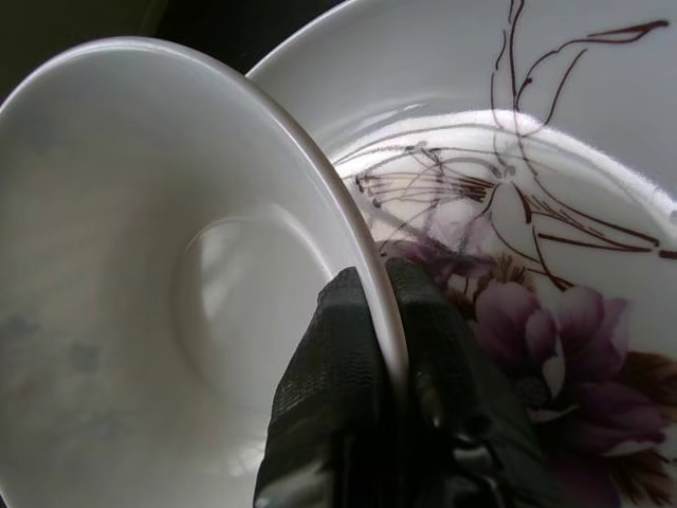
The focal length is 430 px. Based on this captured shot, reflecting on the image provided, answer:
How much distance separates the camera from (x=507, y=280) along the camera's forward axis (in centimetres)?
10.6

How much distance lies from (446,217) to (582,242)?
0.108 feet

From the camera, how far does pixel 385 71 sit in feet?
0.417

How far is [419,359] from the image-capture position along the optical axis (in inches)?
2.38

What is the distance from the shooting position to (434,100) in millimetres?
122

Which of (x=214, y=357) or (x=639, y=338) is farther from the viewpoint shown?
(x=214, y=357)

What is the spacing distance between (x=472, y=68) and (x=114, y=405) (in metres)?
0.143

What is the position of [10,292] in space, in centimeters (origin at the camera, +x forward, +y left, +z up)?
(11.8, 9.1, -1.2)

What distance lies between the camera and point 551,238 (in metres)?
0.101

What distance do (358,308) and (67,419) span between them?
0.110m

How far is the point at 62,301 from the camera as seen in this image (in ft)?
0.412

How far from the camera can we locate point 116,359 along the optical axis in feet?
0.435

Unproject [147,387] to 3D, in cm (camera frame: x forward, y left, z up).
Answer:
(13.4, 6.0, -4.3)

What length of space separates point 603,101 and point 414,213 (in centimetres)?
5.1

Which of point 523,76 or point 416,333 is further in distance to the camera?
point 523,76

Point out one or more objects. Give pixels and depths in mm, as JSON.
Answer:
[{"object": "flowered plate", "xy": [549, 138], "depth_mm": 105}, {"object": "white bowl", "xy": [159, 286], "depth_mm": 135}]

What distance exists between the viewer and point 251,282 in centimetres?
12.2

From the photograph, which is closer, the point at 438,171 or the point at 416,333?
the point at 416,333
